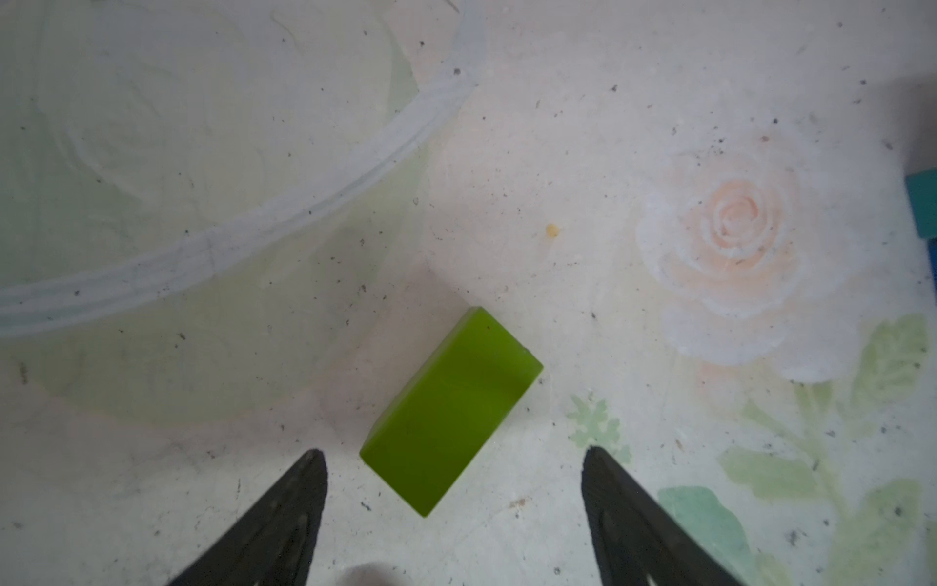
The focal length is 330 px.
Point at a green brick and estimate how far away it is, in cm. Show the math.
Pixel: (454, 404)
Opposite edges: (389, 484), (511, 335)
Size in the image = √((511 - 389)² + (484 - 335)²) = 193 px
Real size ≈ 6.0 cm
Distance = focal length × real size / size in the image = 330 × 6.0 / 193 = 10.3 cm
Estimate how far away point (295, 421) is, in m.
0.132
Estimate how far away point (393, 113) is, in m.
0.144
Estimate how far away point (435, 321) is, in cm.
13.9
